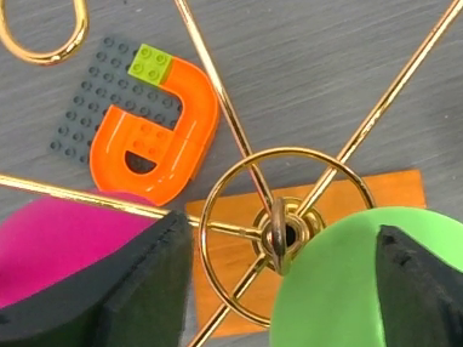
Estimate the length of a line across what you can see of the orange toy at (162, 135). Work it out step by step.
Physical span ≈ 10.0 cm
Endpoints: (109, 108), (203, 156)
Span in pixels = √((203 - 109)² + (156 - 108)²) = 106 px
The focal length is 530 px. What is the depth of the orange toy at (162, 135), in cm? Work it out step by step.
Depth = focal length · physical span / span in pixels = 530 · 10.0 / 106 = 50.0 cm
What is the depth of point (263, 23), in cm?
51.7
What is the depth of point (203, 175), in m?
0.494
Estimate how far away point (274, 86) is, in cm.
50.7
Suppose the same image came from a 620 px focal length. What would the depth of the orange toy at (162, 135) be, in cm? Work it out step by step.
Depth = focal length · physical span / span in pixels = 620 · 10.0 / 106 = 58.5 cm
